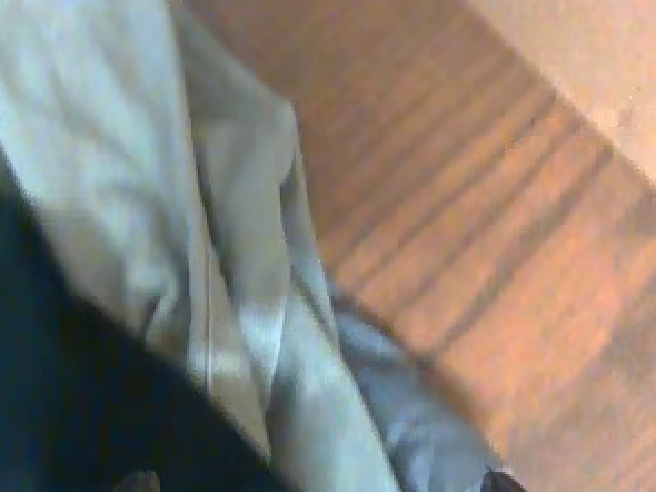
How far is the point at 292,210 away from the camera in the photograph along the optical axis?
0.758ft

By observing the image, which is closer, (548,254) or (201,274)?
(201,274)

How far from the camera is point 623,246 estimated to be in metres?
0.23

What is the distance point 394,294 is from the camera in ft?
0.76

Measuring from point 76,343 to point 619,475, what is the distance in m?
0.16

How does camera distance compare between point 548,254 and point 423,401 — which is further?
point 548,254

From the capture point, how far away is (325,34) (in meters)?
0.26

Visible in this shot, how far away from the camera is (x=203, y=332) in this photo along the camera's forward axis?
0.19m

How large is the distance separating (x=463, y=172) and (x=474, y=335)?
0.178ft

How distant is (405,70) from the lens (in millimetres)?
251

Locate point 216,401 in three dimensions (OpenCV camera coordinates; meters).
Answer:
(-0.028, 0.040, 0.182)

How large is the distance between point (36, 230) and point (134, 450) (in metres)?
0.07

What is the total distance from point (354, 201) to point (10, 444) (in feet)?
0.41

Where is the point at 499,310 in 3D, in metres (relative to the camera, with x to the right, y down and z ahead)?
(0.054, 0.021, 0.230)

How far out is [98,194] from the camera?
20.8cm

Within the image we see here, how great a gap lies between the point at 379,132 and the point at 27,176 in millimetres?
112

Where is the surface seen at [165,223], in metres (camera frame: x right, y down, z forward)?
(-0.046, -0.006, 0.205)

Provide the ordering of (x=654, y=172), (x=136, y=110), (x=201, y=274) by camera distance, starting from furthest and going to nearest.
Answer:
(x=654, y=172)
(x=136, y=110)
(x=201, y=274)

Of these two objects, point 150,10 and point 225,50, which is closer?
point 150,10

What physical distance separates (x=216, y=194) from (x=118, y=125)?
0.04 meters

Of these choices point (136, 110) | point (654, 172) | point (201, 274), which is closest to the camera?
point (201, 274)

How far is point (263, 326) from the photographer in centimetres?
19.6

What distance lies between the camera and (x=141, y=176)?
0.21 m
